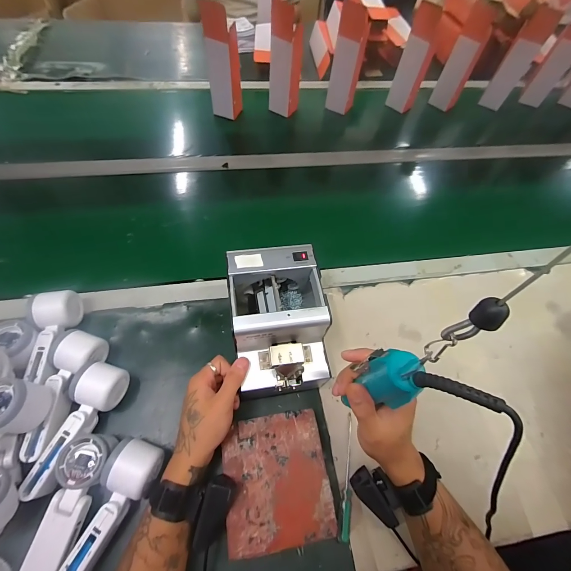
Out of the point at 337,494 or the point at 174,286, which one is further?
the point at 174,286

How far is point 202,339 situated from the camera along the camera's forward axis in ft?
1.64

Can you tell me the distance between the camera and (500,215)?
1040mm

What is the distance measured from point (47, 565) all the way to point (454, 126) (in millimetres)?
1349

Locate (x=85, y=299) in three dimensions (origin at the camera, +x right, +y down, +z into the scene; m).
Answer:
(-0.340, 0.024, 0.514)

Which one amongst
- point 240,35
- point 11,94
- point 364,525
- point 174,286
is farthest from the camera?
point 240,35

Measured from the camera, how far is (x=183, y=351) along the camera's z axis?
1.614 feet

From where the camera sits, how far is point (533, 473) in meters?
0.45

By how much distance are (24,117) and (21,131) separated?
42 millimetres

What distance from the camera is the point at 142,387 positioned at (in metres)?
0.46

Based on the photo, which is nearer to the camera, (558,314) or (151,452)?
(151,452)

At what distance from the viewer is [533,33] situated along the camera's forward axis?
777mm

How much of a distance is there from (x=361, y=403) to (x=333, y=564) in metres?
0.24

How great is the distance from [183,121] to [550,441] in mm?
1100

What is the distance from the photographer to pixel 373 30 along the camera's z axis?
93.3 cm

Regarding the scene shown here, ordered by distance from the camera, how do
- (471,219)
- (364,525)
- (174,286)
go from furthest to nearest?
(471,219), (174,286), (364,525)

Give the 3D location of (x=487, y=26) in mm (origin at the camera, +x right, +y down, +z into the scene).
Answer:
(499, -638, 744)

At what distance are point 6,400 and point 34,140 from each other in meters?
0.81

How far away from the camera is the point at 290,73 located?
747mm

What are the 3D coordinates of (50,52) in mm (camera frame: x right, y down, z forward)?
(-707, -701, 910)

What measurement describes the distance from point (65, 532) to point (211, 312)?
0.32 meters

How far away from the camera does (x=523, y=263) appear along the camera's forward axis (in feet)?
2.10

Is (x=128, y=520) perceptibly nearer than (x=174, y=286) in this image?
Yes
